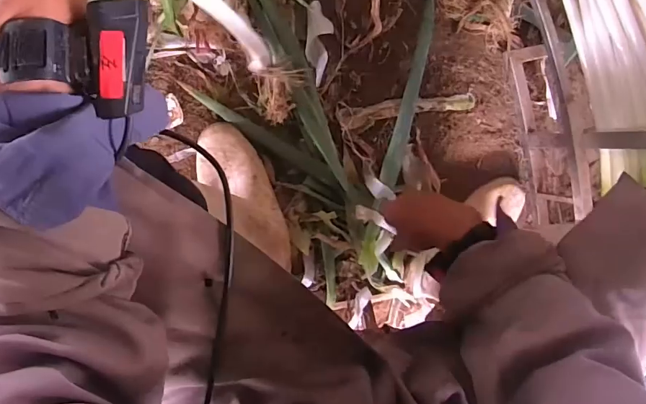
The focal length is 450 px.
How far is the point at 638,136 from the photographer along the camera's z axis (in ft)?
1.75

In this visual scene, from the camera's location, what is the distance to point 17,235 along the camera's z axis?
7.83 inches

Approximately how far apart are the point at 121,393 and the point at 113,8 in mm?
233

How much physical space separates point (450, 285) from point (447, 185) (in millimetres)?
392

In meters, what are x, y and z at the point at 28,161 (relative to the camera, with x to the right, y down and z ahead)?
(-0.144, -0.018, 0.184)

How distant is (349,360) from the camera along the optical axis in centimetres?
35.1

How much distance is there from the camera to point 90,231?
0.778 feet

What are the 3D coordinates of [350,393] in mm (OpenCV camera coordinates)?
(29, 158, 346)

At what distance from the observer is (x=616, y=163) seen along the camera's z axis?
1.959 ft

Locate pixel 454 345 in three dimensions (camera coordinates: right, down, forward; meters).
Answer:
(0.143, 0.151, 0.437)

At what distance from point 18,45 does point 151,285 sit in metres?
0.19

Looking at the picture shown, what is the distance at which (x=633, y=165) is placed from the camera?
1.829 feet

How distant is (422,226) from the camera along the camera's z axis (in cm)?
51.5

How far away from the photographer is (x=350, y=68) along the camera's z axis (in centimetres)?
76.0

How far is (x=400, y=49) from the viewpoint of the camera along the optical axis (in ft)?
2.55
